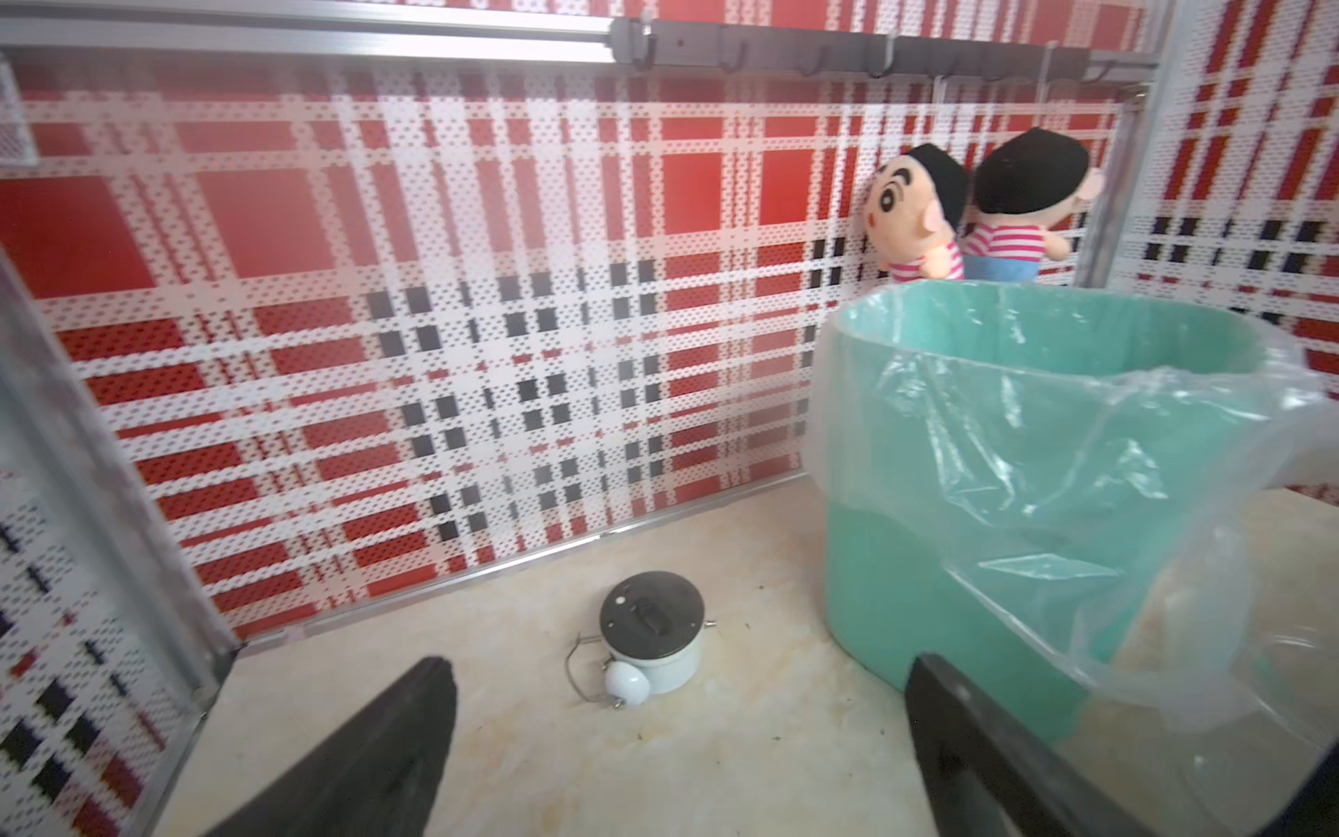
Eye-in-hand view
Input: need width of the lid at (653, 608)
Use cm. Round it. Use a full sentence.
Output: The lid at (653, 608) has a width of 9 centimeters.
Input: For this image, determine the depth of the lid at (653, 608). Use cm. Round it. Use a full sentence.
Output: The camera is separated from the lid at (653, 608) by 39 centimeters.
